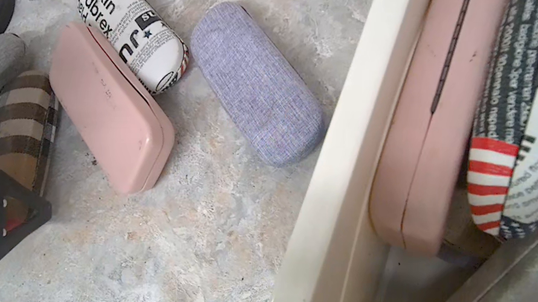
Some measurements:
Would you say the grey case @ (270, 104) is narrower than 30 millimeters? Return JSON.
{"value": false}

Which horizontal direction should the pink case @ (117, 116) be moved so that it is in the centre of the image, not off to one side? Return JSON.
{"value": "right"}

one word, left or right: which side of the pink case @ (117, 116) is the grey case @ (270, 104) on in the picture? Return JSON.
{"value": "right"}

